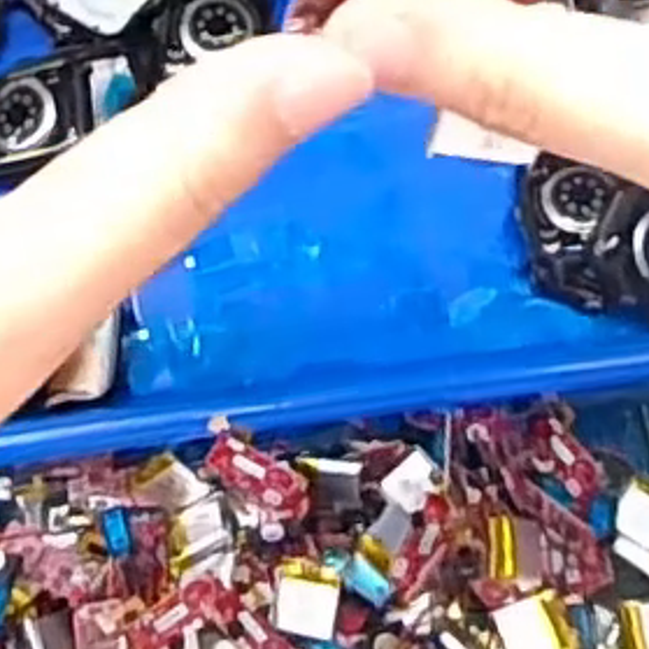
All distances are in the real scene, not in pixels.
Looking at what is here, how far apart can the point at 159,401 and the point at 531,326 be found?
0.12 metres

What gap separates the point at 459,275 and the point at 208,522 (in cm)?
11.1

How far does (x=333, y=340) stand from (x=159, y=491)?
0.235 feet

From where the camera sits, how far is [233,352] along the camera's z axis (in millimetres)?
417

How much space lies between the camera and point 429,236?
42.8 cm

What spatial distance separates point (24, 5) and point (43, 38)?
0.50 inches

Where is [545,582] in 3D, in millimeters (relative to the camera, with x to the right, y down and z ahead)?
(64, 75, 392)

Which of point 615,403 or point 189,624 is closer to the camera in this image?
point 189,624

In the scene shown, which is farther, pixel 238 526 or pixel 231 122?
pixel 238 526

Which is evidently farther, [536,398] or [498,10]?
[536,398]

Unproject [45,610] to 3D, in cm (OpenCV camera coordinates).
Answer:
(-8.1, 8.3, 38.8)

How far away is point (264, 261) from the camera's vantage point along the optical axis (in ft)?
1.39

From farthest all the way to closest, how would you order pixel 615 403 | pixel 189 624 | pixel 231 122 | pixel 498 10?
pixel 615 403, pixel 189 624, pixel 498 10, pixel 231 122

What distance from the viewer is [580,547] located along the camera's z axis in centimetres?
39.3

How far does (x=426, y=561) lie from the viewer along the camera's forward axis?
375 millimetres

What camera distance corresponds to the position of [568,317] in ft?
1.40

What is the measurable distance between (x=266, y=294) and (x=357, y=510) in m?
0.07

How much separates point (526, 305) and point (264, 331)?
0.09 meters

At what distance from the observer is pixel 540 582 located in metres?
0.39

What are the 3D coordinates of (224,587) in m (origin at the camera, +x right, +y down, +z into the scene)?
(-0.029, 0.075, 0.381)

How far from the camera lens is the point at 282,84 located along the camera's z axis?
160 mm

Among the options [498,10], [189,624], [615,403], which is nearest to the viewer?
[498,10]

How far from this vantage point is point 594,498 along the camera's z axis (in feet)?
1.34
